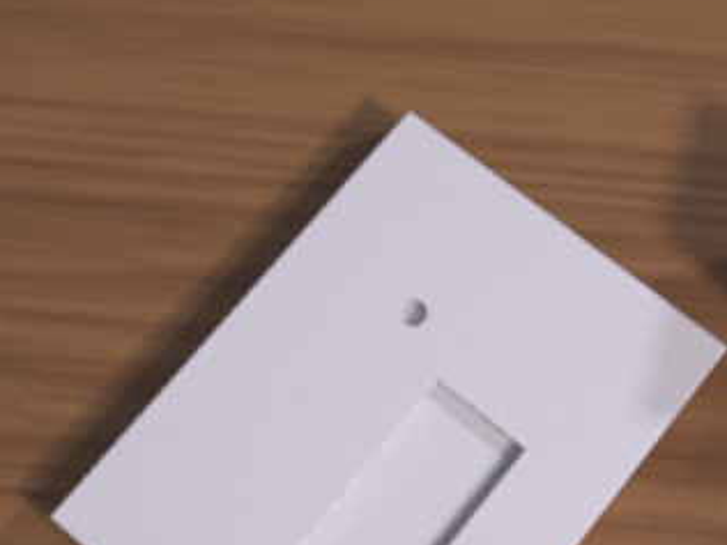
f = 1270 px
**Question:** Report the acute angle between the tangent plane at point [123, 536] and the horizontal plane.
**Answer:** roughly 0°

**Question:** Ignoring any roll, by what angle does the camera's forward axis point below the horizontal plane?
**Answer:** roughly 71°

